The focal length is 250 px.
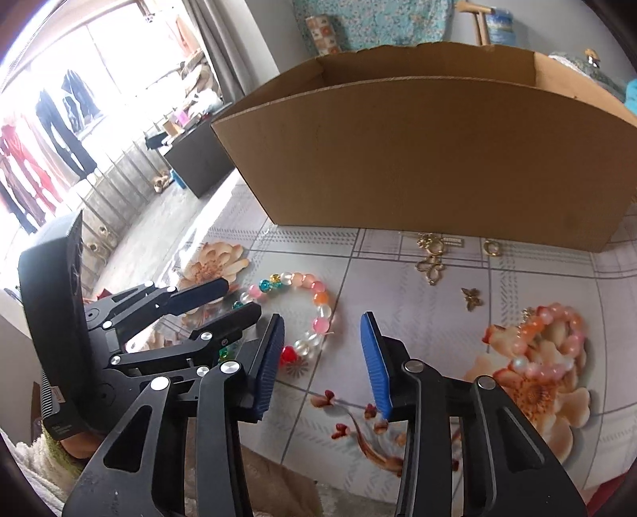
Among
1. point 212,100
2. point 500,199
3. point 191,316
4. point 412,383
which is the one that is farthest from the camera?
point 212,100

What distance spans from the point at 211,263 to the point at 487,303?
9.04 inches

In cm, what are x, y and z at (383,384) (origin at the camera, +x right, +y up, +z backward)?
(1.9, -4.0, -7.1)

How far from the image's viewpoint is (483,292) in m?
0.128

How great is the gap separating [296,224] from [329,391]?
13.9cm

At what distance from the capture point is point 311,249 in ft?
0.627

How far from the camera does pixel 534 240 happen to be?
0.129 m

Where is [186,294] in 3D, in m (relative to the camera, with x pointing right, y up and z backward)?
(-0.100, -0.023, -0.155)

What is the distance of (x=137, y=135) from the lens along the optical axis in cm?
148.6

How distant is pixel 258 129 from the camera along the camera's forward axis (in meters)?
0.134

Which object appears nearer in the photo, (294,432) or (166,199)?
(294,432)

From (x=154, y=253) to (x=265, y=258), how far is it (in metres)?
1.411

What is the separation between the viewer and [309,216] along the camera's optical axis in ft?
0.637

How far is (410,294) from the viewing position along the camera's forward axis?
14.4cm

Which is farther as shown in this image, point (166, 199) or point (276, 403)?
point (166, 199)

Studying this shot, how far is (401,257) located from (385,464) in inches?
5.11

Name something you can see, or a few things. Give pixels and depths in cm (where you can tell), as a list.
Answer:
- peach bead bracelet [557,338]
- box [430,159]: 11.9 cm

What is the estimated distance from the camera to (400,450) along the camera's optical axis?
93 mm
